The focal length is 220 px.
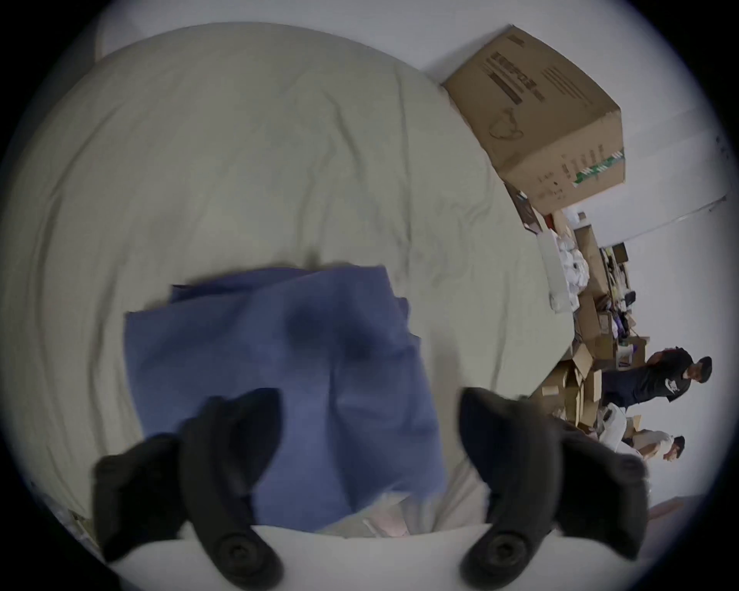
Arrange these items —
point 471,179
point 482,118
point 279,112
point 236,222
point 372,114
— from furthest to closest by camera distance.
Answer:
1. point 482,118
2. point 471,179
3. point 372,114
4. point 279,112
5. point 236,222

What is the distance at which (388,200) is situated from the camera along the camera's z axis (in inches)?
9.69

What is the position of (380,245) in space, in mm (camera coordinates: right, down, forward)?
(12, -53, 225)

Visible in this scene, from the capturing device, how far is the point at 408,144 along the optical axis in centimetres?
30.6

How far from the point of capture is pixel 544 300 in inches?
19.31

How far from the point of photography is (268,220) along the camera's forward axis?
6.74 inches

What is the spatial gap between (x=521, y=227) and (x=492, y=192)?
15.0 cm

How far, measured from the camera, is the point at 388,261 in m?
0.225

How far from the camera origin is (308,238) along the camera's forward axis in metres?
0.187

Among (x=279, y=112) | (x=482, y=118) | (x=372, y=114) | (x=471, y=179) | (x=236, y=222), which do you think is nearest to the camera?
(x=236, y=222)

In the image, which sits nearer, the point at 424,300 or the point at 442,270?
the point at 424,300

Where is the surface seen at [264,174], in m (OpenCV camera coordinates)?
(-0.103, -0.119, 0.176)

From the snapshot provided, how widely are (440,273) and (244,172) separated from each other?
0.247m

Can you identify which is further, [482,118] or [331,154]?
[482,118]

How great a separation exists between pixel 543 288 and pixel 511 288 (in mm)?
259

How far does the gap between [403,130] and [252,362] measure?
40.9cm

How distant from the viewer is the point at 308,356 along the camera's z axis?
0.521 ft

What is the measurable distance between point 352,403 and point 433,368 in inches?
4.20

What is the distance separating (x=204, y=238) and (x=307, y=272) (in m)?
0.094

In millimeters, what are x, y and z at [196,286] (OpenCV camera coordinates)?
(-127, -7, 129)

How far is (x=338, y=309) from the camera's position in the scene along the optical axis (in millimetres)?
171

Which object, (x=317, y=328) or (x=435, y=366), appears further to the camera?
(x=435, y=366)

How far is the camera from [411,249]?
246mm
